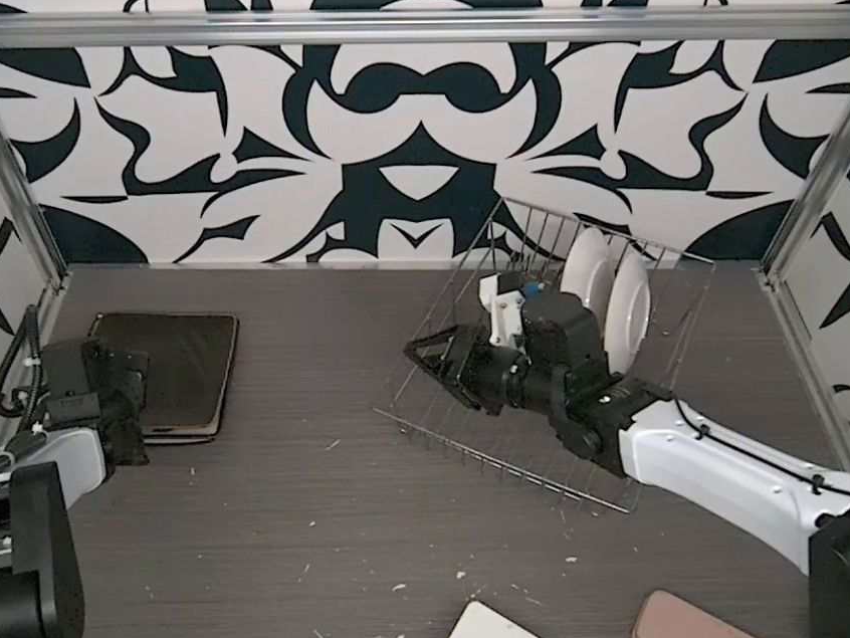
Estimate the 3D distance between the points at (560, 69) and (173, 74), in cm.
52.5
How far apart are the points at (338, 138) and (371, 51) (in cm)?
14.0
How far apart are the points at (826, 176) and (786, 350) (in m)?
0.263
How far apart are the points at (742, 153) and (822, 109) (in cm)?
11.3
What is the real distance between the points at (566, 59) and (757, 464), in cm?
66.8
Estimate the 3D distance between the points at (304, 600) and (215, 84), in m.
0.688
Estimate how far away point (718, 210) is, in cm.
121.5
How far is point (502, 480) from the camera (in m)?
0.960
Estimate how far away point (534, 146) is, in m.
1.132
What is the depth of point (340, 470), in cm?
101.2
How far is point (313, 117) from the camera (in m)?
1.093
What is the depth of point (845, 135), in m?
1.075
